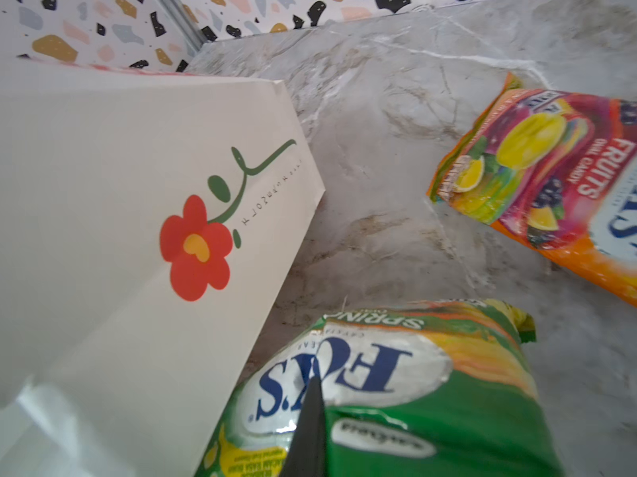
The distance from the camera to point (x=384, y=135) is 300 millimetres.
The camera is separated from point (x=501, y=41) by 289 millimetres.
The distance from point (x=84, y=330) to point (x=384, y=135) is 298 millimetres.
The range from the camera to point (x=162, y=324) is 90 millimetres.
In camera coordinates, point (x=84, y=330) has a depth of 71 millimetres.
In this image, the depth of point (x=106, y=333) is roughly 75 millimetres.
In this image, the depth of point (x=52, y=355) is roughly 64 millimetres.
Relative to the camera, point (x=118, y=271) sits at a depth of 81 millimetres.
